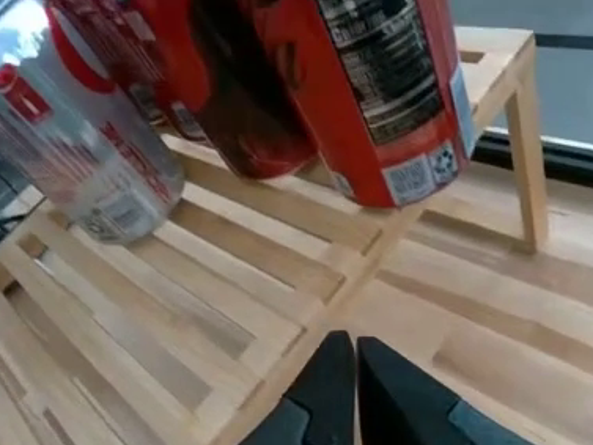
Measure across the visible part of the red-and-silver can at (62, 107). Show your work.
True span ≈ 6.1 cm
Endpoints: (9, 161), (103, 68)
Span in the image = √((103 - 9)² + (161 - 68)²) = 132 px
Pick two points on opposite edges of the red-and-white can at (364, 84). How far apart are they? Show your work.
True span ≈ 6.1 cm
Endpoints: (295, 99), (460, 65)
Span in the image = √((460 - 295)² + (99 - 65)²) = 168 px
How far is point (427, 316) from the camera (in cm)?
37.6
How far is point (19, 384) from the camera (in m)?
0.26
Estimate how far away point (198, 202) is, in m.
0.29
